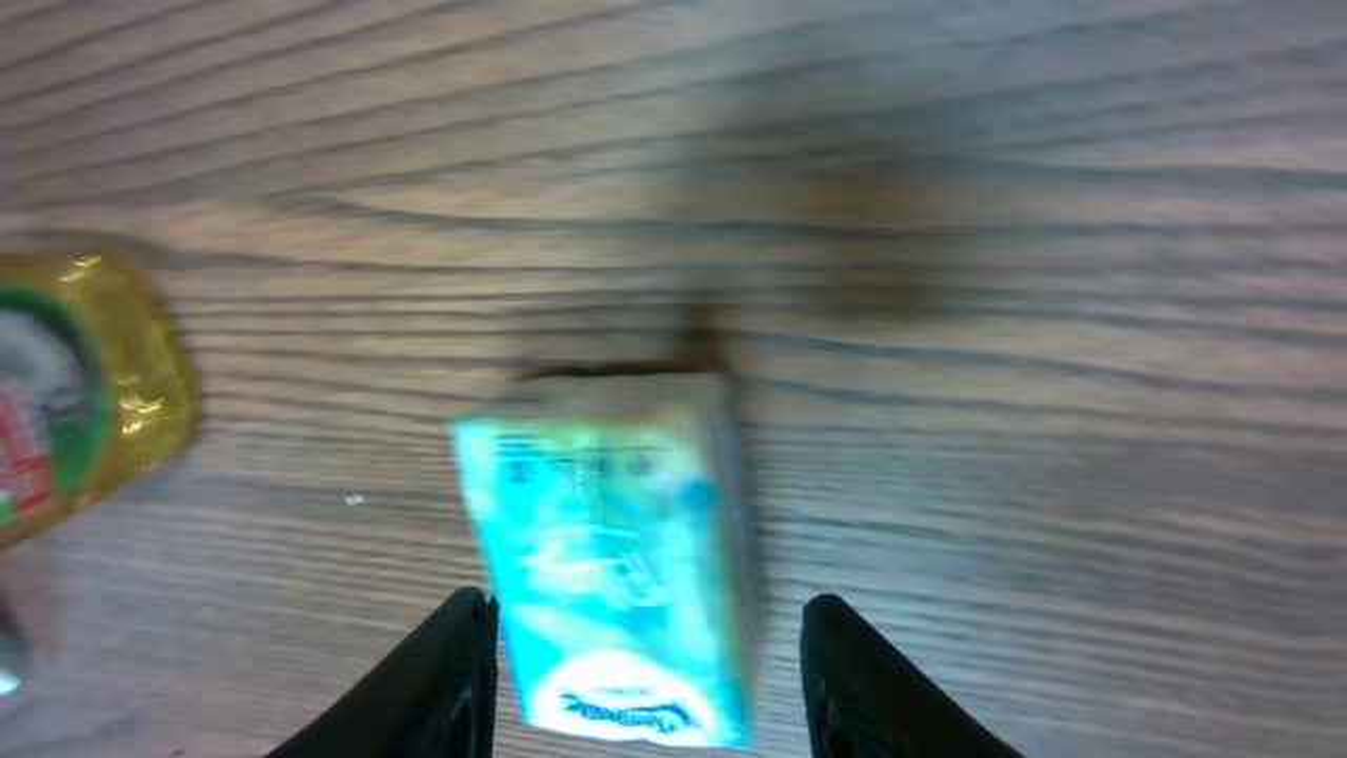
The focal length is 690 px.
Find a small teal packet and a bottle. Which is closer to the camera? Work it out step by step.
Small teal packet: pixel (596, 455), depth ≈ 11.3 cm
Bottle: pixel (99, 399), depth ≈ 15.5 cm
Comparison: 11.3 < 15.5
Closer to the camera: small teal packet
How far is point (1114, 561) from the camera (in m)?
0.134
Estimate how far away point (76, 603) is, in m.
0.215
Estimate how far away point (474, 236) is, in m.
0.146
